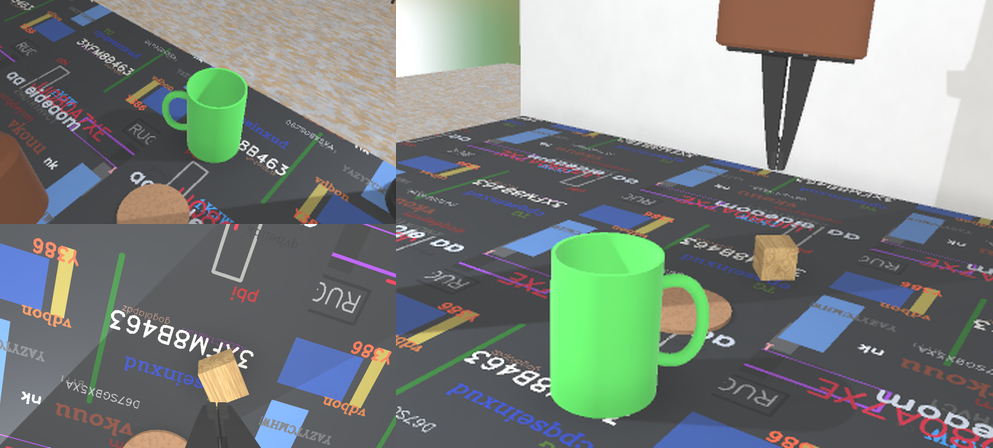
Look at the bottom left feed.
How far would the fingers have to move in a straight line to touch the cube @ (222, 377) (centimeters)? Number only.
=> 7.5
